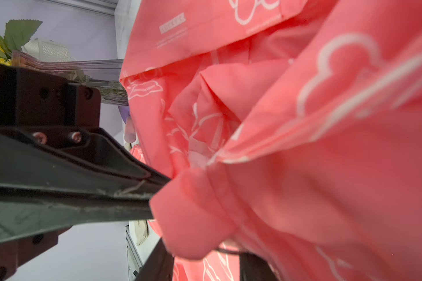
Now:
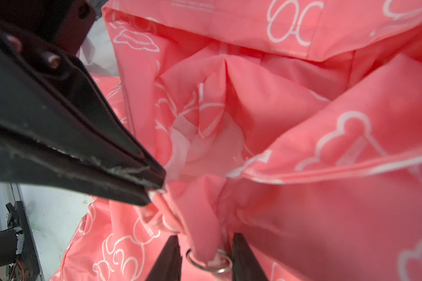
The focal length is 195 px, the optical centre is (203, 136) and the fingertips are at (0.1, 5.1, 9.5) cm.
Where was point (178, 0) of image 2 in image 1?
[160, 41]
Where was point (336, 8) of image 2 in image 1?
out of view
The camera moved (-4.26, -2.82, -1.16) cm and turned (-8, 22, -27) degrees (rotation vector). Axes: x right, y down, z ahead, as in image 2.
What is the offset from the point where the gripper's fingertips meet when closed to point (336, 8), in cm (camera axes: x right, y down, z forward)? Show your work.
Same point in image 1: out of view, so can't triangulate
Depth by eye ≈ 10.9 cm
Right of the camera ≈ 7.5 cm
Down from the camera ≈ -6.7 cm
From the fingertips = (right, down, depth) - fingertips = (7.5, -6.7, 10.9) - (0.1, 5.1, 9.5) = (7.4, -11.8, 1.4) cm
Between the fingers? no
